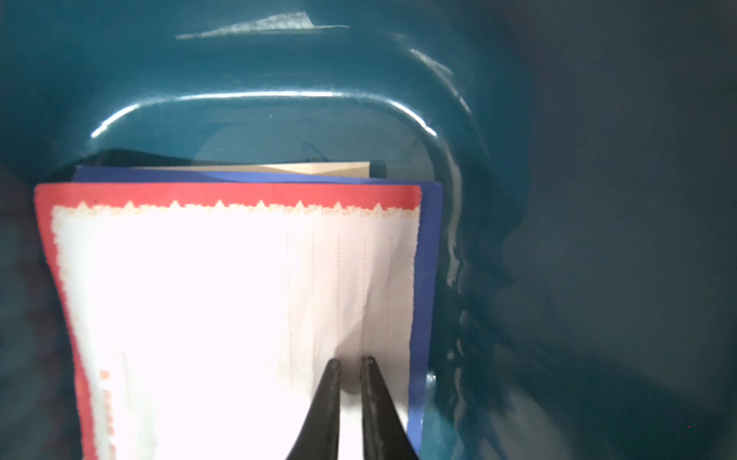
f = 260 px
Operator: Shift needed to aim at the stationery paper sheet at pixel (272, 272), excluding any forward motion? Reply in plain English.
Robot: Before approaching the stationery paper sheet at pixel (272, 272), the arm must first move 29 mm left and 34 mm up.
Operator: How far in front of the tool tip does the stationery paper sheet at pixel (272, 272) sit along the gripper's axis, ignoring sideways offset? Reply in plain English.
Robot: Depth-wise, along the approach, the stationery paper sheet at pixel (272, 272) lies in front of the fingers by 11 mm.
